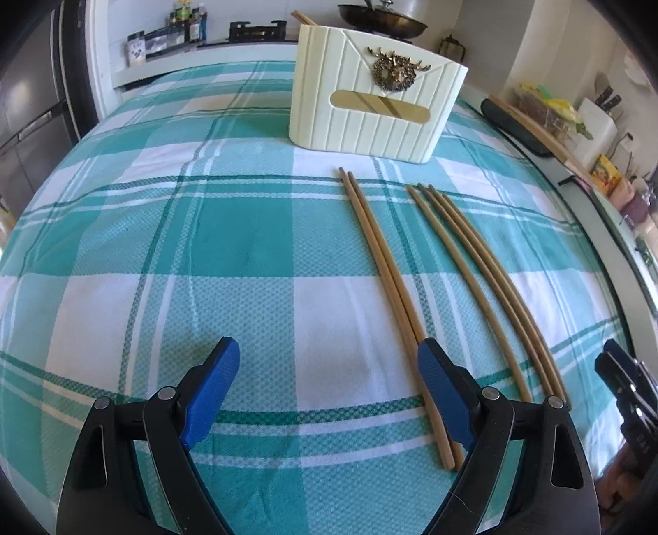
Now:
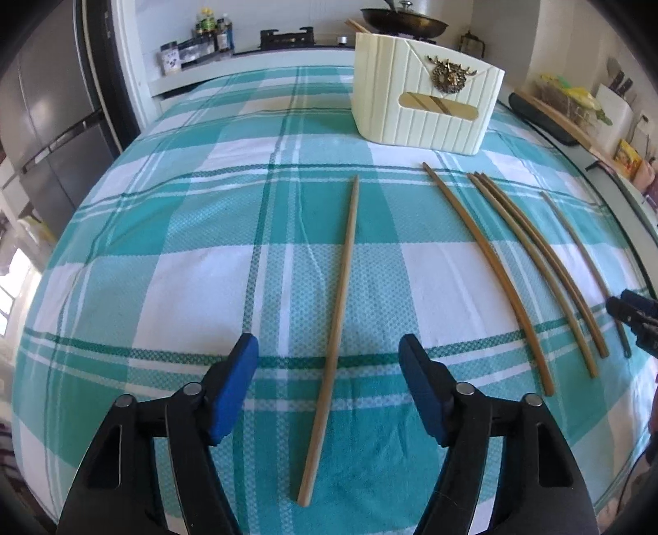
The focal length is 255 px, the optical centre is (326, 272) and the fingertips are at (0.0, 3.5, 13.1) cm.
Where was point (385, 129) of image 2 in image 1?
[314, 133]
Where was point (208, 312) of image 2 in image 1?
[96, 345]
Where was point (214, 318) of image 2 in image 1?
[101, 352]
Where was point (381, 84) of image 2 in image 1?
[311, 80]
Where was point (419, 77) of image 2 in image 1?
[357, 72]
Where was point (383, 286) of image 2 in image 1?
[261, 331]
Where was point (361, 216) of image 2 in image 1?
[257, 241]
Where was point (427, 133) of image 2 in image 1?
[364, 138]
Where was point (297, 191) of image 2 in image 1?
[197, 209]
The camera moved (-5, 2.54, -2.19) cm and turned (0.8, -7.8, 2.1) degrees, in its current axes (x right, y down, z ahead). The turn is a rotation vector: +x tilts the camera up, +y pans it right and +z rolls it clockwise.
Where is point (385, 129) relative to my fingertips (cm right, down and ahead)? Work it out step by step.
Same point in image 1: (314, 133)
Lens distortion: too large to triangulate
Depth ≈ 23.8 cm
Right of the camera ≈ 6.3 cm
Down from the camera ≈ -15.3 cm
From the fingertips = (right, down, depth) - fingertips = (6.3, -15.3, 23.8) - (0.0, 3.5, 13.1) = (6.3, -18.8, 10.7) cm
Between the fingers? no
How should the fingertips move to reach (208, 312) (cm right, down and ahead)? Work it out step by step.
Same point in image 1: (96, 345)
Lens distortion: too large to triangulate
Depth ≈ 13.9 cm
Right of the camera ≈ -7.1 cm
Down from the camera ≈ 2.4 cm
From the fingertips = (right, down, depth) - fingertips = (-7.1, 2.4, 13.9) - (0.0, 3.5, 13.1) = (-7.1, -1.1, 0.8) cm
Between the fingers? no
